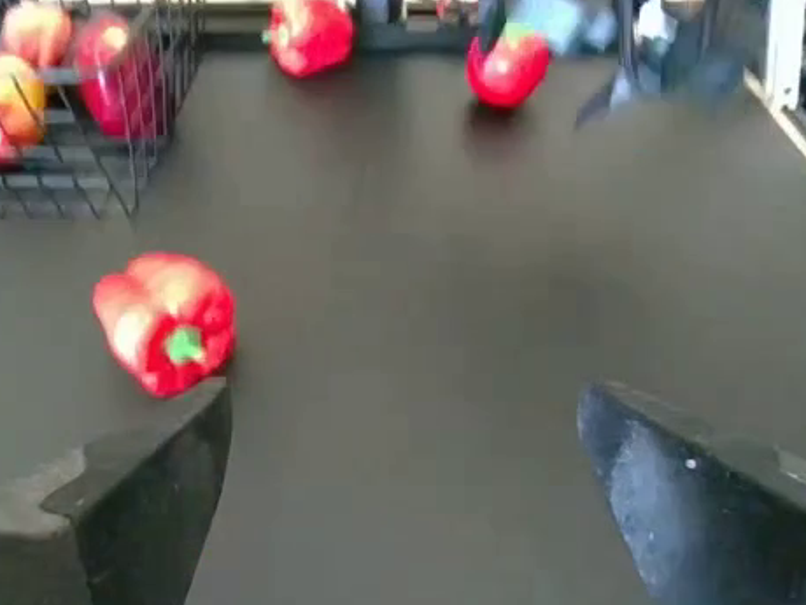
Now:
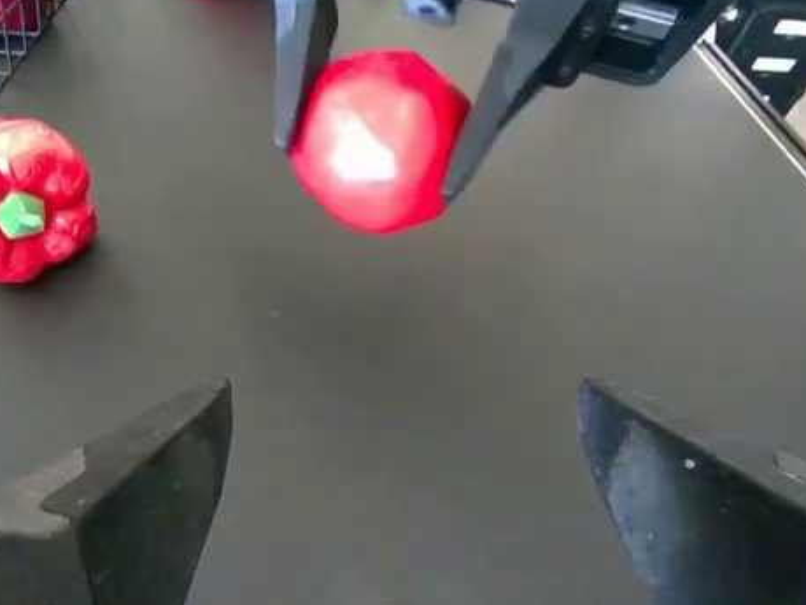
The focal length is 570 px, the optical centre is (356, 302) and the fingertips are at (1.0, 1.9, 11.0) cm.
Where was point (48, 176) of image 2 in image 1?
[205, 312]
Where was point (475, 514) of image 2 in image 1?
out of view
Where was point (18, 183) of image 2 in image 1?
[184, 321]
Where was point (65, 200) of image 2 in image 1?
[216, 328]
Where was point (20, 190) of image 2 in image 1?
[185, 326]
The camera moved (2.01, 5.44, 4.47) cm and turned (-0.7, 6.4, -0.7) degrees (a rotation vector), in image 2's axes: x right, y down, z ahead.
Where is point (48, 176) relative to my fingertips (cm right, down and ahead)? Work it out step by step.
Same point in image 1: (205, 312)
Lens distortion: small
Corrected for the turn = (205, 312) rotated by (0.7, -6.4, 0.7) degrees = (134, 303)
Shift in y = 303 - 176 = 127 px
Pixels from centre = 303 - 302 = 1 px
Depth = (focal length × move down - pixels from centre × move ahead) / shift = (570 × 5.44 - 1 × 4.47) / 127 = (3100.8 - 4.47) / 127 = 3096.33 / 127 = 24.4 cm
Right of the camera ≈ -13.4 cm
Down from the camera ≈ -5.5 cm
Offset = (right, down, depth) - fingertips = (-13.4, -5.5, 24.4) - (1.0, 1.9, 11.0) = (-14.4, -7.4, 13.4) cm
Between the fingers? no
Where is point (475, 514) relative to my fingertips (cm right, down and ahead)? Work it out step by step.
Same point in image 1: out of view, so can't triangulate
Estimated depth ≈ 21.5 cm
Right of the camera = (x - centre x) × depth / focal length = (475 - 356) × 21.5 / 570 = 4.5 cm
Down from the camera = (y - centre y) × depth / focal length = (514 - 302) × 21.5 / 570 = 8.0 cm
Offset = (right, down, depth) - fingertips = (4.5, 8.0, 21.5) - (1.0, 1.9, 11.0) = (3.5, 6.1, 10.5) cm
Between the fingers? no
